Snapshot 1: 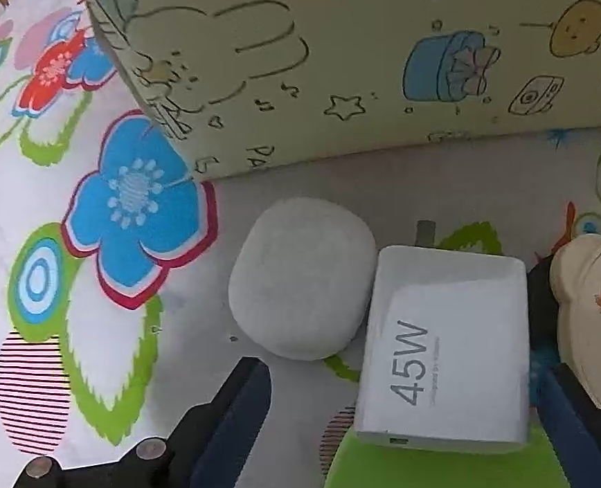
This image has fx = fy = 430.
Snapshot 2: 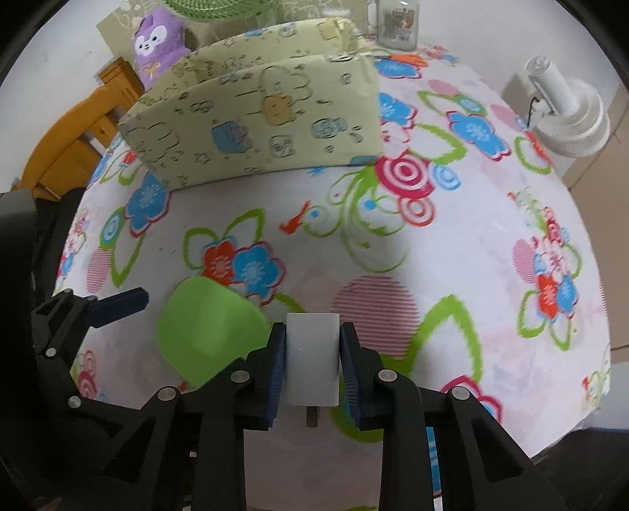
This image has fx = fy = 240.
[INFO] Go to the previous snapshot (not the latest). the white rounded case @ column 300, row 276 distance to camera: 5.3in
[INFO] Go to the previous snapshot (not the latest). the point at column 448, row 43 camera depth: 4.0in
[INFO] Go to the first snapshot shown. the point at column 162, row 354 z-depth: 6.0in
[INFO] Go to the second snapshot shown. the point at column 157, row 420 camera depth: 2.0in
